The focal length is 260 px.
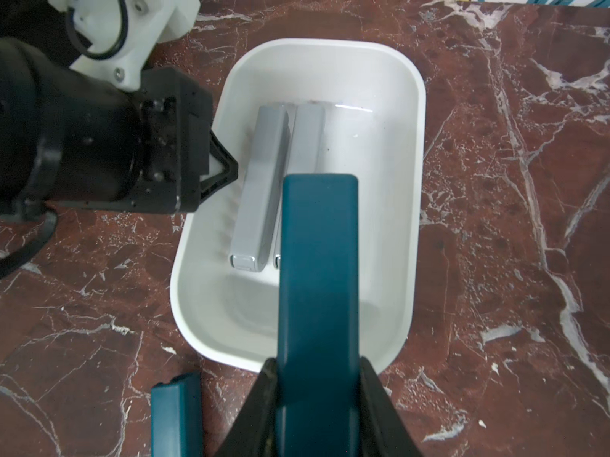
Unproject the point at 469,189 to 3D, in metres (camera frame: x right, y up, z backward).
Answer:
(0.159, 0.035, -0.240)

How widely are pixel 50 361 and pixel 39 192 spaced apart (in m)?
0.233

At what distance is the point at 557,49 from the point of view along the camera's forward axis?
10.37 inches

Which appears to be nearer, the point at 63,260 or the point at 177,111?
the point at 177,111

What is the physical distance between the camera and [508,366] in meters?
0.202

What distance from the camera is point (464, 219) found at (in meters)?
0.234

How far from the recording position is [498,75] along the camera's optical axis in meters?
0.264

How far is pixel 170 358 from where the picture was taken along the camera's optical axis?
0.237 meters

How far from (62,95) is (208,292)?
0.144 metres

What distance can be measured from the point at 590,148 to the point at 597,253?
0.097 meters

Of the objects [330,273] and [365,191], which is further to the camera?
[365,191]

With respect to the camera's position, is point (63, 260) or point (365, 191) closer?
point (365, 191)

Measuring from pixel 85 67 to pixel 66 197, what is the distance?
0.205 ft

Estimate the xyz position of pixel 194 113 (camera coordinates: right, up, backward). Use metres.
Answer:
(-0.056, 0.055, -0.132)

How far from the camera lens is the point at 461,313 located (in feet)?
0.708

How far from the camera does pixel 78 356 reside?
0.248 m

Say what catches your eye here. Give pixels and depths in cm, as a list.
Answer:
- white rounded plastic storage box [418, 158]: 18.1 cm
- slim teal straight bar [317, 257]: 8.5 cm

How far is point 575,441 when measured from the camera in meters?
0.186
